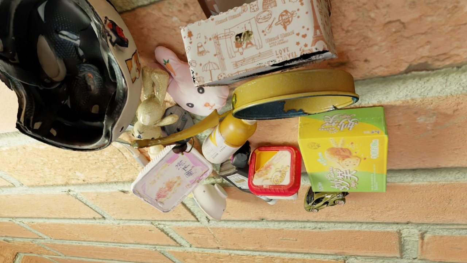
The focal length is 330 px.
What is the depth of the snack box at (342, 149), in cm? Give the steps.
Endpoints: (297, 142), (388, 142)
Physical size ≈ 18.5 cm
Apparent size = 388 - 297 = 91 px
Depth = focal length × physical size / apparent size = 330 × 18.5 / 91 = 67.1 cm
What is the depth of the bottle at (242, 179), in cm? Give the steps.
Endpoints: (222, 163), (276, 201)
Physical size ≈ 17.7 cm
Apparent size = √((276 - 222)² + (201 - 163)²) = 66 px
Depth = focal length × physical size / apparent size = 330 × 17.7 / 66 = 88.5 cm
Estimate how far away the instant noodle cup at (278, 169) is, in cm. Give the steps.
Endpoints: (248, 172), (300, 172)
Physical size ≈ 12.1 cm
Apparent size = 300 - 248 = 52 px
Depth = focal length × physical size / apparent size = 330 × 12.1 / 52 = 76.8 cm
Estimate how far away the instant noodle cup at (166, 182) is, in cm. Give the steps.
Endpoints: (143, 201), (197, 150)
Physical size ≈ 18.1 cm
Apparent size = √((197 - 143)² + (201 - 150)²) = 74 px
Depth = focal length × physical size / apparent size = 330 × 18.1 / 74 = 80.7 cm
